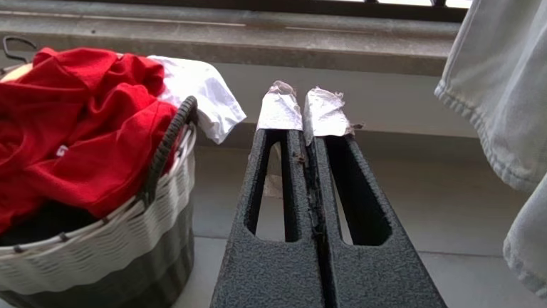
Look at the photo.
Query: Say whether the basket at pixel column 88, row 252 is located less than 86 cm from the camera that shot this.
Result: Yes.
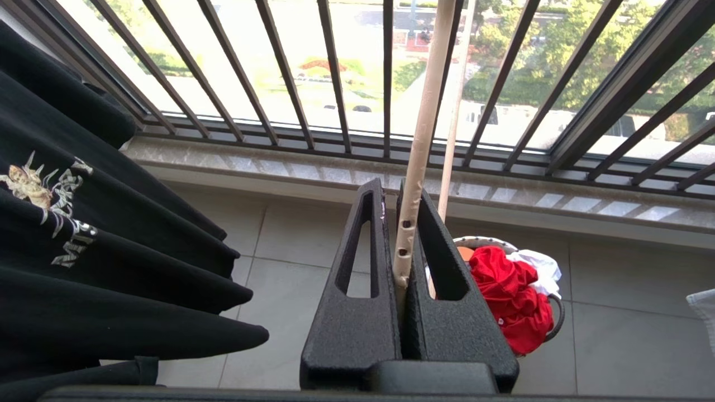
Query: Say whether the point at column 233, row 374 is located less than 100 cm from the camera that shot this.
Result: No.
